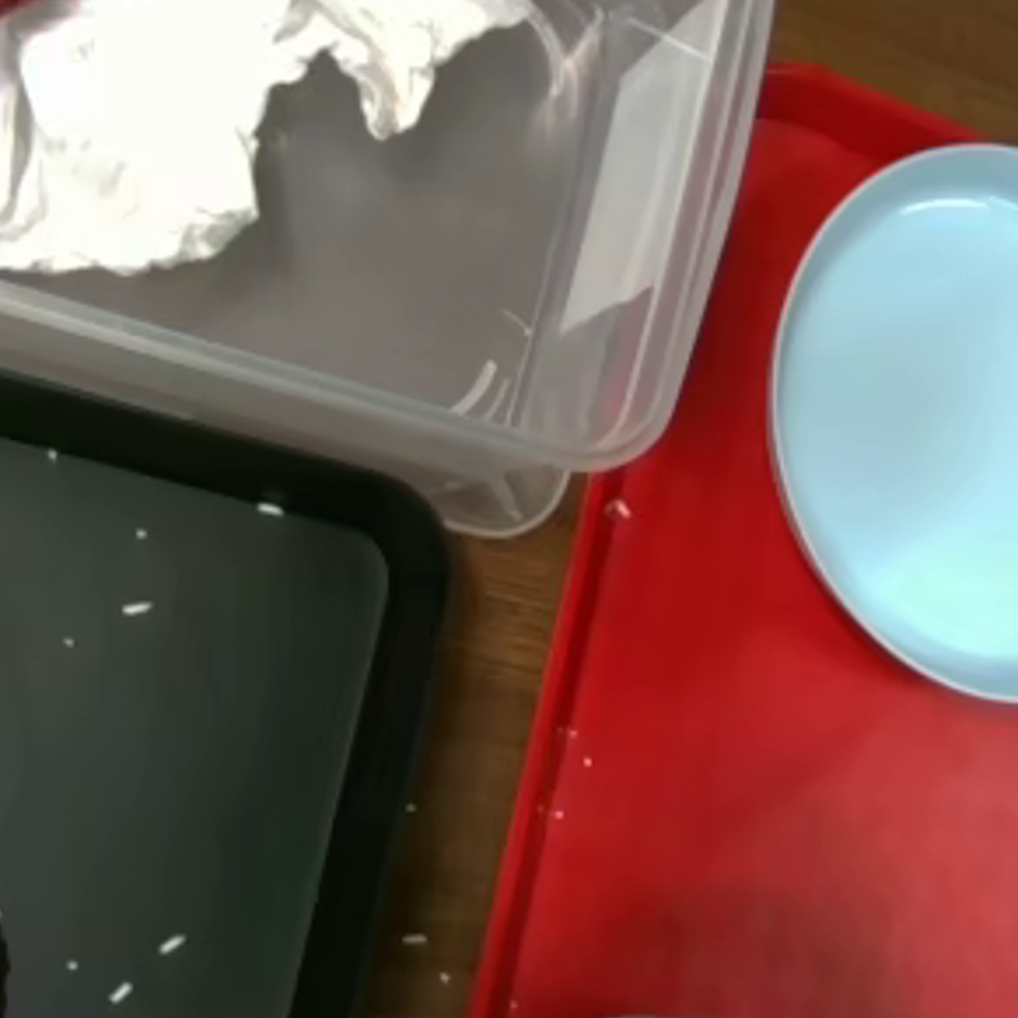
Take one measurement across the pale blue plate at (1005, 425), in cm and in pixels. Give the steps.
Actual size ≈ 18.5 cm
Edges: (1005, 148), (1005, 697)
Size in pixels = 697 - 148 = 549 px
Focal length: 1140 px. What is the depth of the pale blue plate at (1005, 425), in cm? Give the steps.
Distance = focal length × actual size / size in pixels = 1140 × 18.5 / 549 = 38.4 cm
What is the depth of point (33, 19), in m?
0.290
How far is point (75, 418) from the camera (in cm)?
29.5
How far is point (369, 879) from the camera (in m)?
0.304
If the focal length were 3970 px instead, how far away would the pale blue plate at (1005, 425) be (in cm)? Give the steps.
Distance = focal length × actual size / size in pixels = 3970 × 18.5 / 549 = 133.8 cm
